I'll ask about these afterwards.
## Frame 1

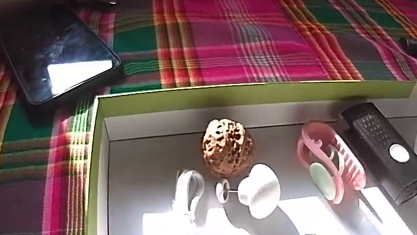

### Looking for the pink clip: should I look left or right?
Right

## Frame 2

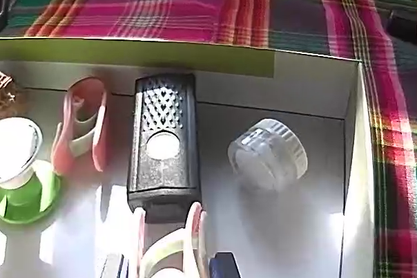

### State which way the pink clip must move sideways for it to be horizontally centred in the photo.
Right

